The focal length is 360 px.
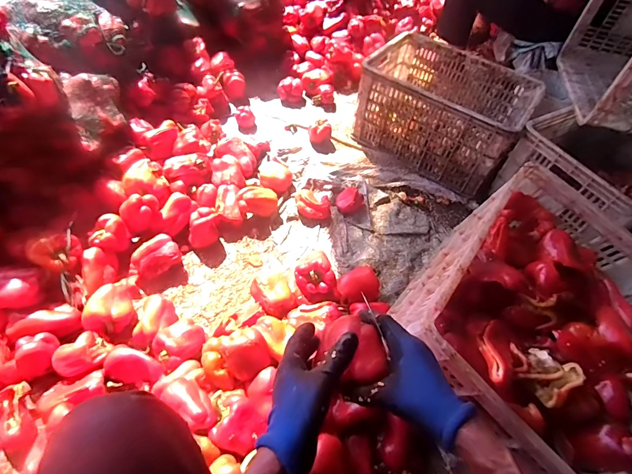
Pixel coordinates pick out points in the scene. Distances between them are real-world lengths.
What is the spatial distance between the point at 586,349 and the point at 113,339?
0.93 m

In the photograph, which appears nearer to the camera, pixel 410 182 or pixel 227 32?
pixel 410 182

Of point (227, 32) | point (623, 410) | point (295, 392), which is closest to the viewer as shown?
point (295, 392)

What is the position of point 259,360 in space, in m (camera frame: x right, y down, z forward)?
(-0.115, 0.247, 0.761)

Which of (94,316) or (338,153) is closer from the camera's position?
(94,316)

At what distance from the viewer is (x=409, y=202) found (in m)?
1.20

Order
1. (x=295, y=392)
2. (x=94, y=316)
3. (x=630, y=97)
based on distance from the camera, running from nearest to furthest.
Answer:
(x=295, y=392), (x=94, y=316), (x=630, y=97)

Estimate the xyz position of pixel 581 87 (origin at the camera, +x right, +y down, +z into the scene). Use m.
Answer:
(0.872, -0.495, 1.160)

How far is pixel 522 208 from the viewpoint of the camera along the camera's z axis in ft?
2.73

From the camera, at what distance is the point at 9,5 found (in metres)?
0.90

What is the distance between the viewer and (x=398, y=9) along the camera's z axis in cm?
192.1

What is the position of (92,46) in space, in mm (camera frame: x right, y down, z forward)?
(-654, -561, 1011)

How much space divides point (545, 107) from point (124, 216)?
133.6 centimetres

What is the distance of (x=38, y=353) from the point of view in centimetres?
78.4

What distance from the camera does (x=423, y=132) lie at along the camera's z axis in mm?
1194

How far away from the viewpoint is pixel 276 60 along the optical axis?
1525 millimetres

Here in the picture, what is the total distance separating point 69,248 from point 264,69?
1036 millimetres

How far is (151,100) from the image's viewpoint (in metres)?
1.18

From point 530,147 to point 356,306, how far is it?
68.5 centimetres

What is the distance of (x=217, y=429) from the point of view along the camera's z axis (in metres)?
0.67

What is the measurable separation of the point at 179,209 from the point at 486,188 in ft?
3.17

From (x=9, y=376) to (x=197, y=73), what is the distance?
1.08 metres

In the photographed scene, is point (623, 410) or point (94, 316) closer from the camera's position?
point (623, 410)
